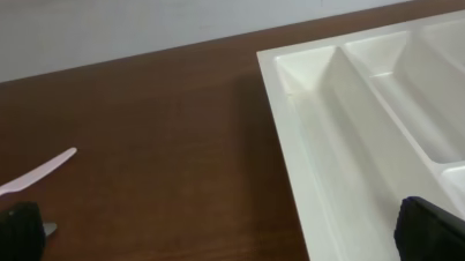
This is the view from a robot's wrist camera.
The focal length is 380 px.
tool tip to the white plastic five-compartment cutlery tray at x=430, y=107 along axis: 24.8 cm
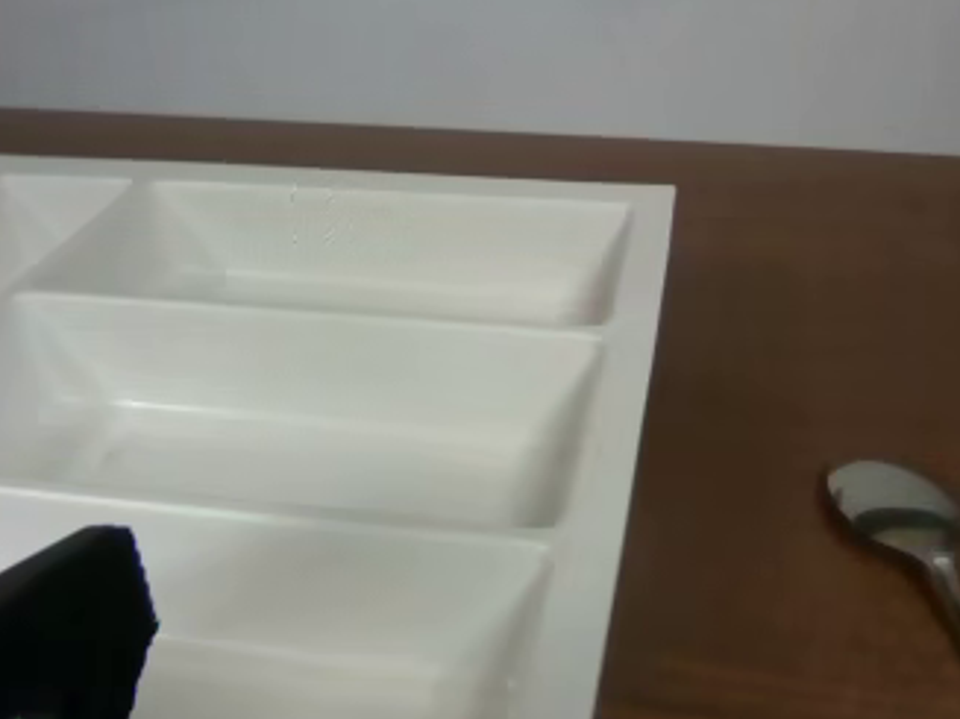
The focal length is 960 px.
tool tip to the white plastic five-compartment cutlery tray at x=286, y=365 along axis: 24.6 cm
